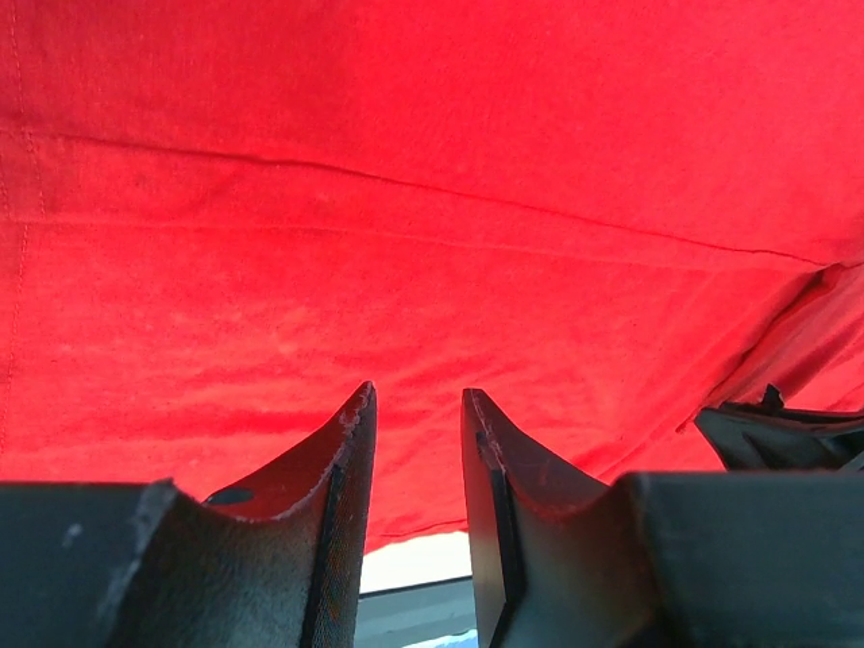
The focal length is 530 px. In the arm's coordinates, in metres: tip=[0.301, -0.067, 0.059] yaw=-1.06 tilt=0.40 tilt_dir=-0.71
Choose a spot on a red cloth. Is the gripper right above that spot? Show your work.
Red cloth: at (583, 209)
Where the gripper would land: (370, 293)
Offset right in the picture ≈ 0.080 m
Offset up in the picture ≈ 0.017 m
Picture right, in the arm's axes = (cos(yaw), sin(yaw)) = (cos(-1.06), sin(-1.06)) = (0.489, -0.872)
Picture up, in the arm's axes = (-sin(yaw), cos(yaw)) = (0.872, 0.489)
Move = offset right * picture right + offset up * picture up = 0.080 * (0.489, -0.872) + 0.017 * (0.872, 0.489) = (0.054, -0.061) m
Target = tip + move = (0.301, -0.067) + (0.054, -0.061) = (0.355, -0.128) m
Distance to move = sqrt(0.054^2 + (-0.061)^2) = 0.081 m
Lined up (within 0.02 m)? 0.081 >= 0.02, so no
